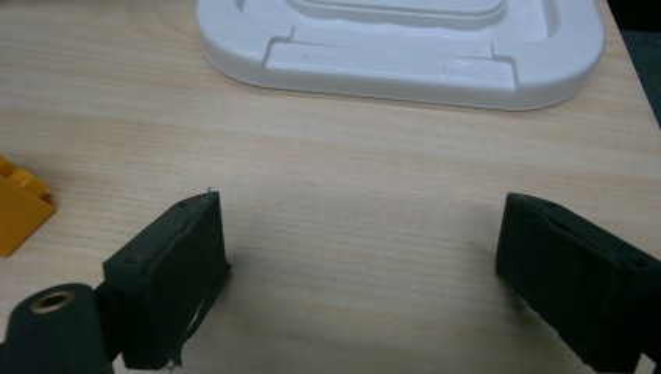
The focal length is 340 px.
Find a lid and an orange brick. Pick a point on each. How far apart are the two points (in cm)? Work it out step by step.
Lid: at (406, 38), depth ≈ 14.2 cm
Orange brick: at (17, 208), depth ≈ 9.9 cm
Gap across the image ≈ 14.1 cm
Depth gap = 14.2 − 9.9 = 4.3 cm
Distance = √(gap across the image² + depth gap²) = √(14.1² + 4.3²) = 14.7 cm
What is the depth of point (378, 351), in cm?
8.9
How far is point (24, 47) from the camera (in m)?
0.149
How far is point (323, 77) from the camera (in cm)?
12.7
